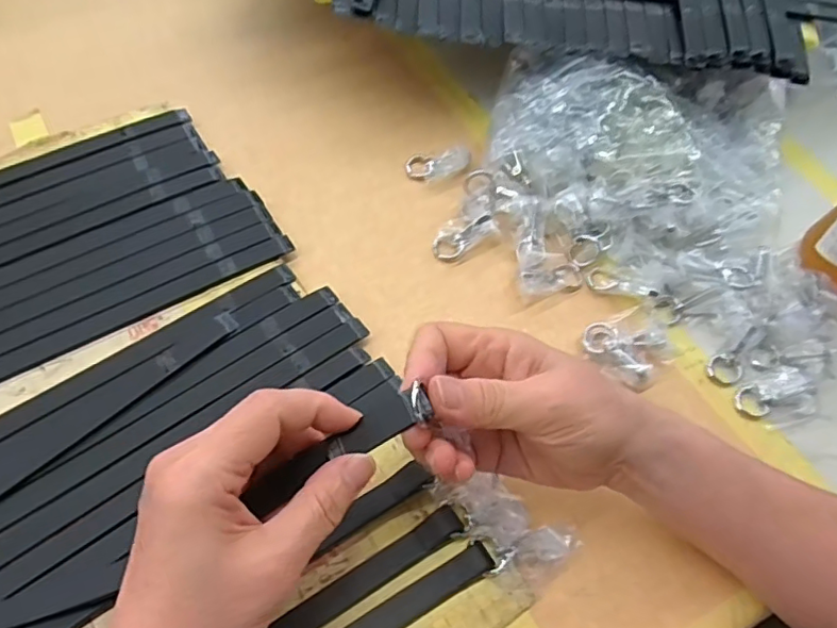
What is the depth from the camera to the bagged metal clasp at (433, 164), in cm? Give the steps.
Opposite edges: (404, 171), (471, 158)
Physical size parallel to the image plane ≈ 5.2 cm
Size in pixels = √((471 - 404)² + (171 - 158)²) = 68 px
Focal length ≈ 600 px
Distance = focal length × physical size / size in pixels = 600 × 5.2 / 68 = 45.9 cm
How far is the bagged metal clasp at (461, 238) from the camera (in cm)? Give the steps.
Opposite edges: (433, 255), (492, 215)
Physical size parallel to the image plane ≈ 5.1 cm
Size in pixels = √((492 - 433)² + (255 - 215)²) = 71 px
Distance = focal length × physical size / size in pixels = 600 × 5.1 / 71 = 43.1 cm
